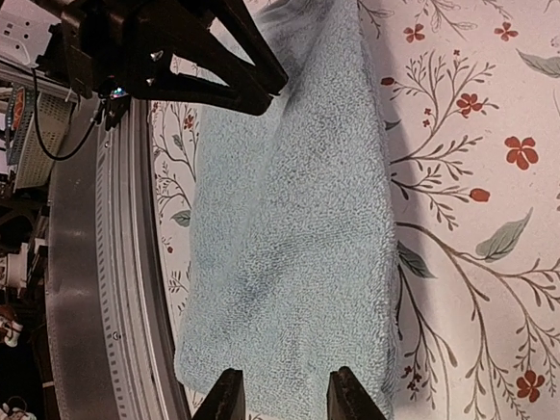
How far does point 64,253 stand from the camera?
1.772 feet

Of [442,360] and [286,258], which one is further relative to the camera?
[286,258]

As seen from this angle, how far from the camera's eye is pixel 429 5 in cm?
15.7

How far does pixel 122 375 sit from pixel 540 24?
0.469 meters

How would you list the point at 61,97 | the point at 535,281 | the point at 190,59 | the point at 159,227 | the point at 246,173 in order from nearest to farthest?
the point at 535,281
the point at 190,59
the point at 246,173
the point at 159,227
the point at 61,97

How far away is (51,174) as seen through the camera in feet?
2.589

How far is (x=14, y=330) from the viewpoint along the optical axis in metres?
0.754

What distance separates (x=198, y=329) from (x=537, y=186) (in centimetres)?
21.1

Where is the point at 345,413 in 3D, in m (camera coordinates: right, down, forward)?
(0.016, 0.050, 0.069)

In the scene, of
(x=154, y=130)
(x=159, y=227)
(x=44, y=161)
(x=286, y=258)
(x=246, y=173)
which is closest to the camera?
(x=286, y=258)

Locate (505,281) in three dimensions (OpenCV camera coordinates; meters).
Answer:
(0.098, 0.031, 0.117)

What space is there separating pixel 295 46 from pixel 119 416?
43.1 cm

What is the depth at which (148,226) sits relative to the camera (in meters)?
0.324

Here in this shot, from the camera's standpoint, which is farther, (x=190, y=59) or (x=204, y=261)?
(x=204, y=261)

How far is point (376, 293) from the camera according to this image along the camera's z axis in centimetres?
13.9

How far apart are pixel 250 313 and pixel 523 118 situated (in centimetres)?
17.9

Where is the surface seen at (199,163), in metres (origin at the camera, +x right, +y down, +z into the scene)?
(-0.064, -0.037, 0.254)

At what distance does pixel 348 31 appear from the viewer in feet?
0.543

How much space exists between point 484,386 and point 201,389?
170mm

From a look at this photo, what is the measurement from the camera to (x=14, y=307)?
2.620 ft

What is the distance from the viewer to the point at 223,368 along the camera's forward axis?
0.612 ft

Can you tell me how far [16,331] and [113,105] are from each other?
0.855m

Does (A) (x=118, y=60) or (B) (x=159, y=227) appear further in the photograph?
(B) (x=159, y=227)
